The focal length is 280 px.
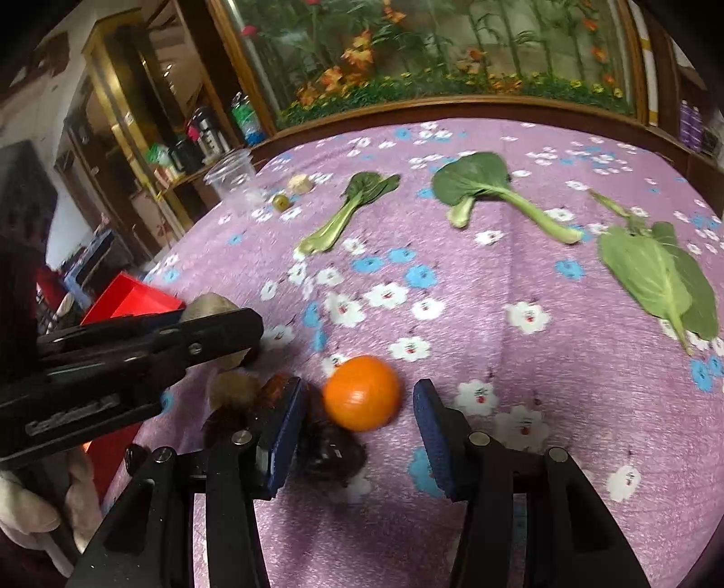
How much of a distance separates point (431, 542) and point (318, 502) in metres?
0.054

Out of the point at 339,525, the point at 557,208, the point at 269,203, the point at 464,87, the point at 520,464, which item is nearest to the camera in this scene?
the point at 520,464

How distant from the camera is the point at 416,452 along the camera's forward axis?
0.111 meters

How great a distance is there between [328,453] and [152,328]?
0.110m

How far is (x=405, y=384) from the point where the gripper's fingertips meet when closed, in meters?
0.023

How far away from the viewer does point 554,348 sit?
0.120 m

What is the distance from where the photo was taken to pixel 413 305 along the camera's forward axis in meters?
0.167

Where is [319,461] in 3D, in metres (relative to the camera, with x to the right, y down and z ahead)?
(-0.016, 0.061, 0.101)

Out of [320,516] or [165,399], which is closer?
[320,516]

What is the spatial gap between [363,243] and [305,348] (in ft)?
0.338

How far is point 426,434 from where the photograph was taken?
96 mm

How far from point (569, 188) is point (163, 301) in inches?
17.46

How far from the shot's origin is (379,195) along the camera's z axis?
277 mm

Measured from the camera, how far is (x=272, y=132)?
1.182 m

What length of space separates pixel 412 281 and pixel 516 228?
99 mm

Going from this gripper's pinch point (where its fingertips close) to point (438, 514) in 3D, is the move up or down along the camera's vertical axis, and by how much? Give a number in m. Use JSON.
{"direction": "down", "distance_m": 0.048}

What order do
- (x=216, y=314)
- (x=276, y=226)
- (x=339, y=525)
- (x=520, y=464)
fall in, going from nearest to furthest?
1. (x=520, y=464)
2. (x=339, y=525)
3. (x=216, y=314)
4. (x=276, y=226)

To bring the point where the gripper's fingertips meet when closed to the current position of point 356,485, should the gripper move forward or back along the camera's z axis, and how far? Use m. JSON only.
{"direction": "back", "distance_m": 0.022}

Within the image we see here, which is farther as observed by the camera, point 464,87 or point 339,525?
point 464,87

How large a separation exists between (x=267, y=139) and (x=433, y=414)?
151.6 cm

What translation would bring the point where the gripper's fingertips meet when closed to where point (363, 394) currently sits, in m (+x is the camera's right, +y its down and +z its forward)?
(0.001, -0.003, -0.021)

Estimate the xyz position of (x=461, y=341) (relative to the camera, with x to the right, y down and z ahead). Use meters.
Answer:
(0.055, 0.016, 0.141)

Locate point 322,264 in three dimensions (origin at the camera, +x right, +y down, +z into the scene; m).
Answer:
(-0.028, -0.038, 0.219)

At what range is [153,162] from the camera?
1344 mm

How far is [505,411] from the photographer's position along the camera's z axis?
11.0cm

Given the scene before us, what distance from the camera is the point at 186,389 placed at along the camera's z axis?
17.5 cm

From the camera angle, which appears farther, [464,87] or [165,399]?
[464,87]
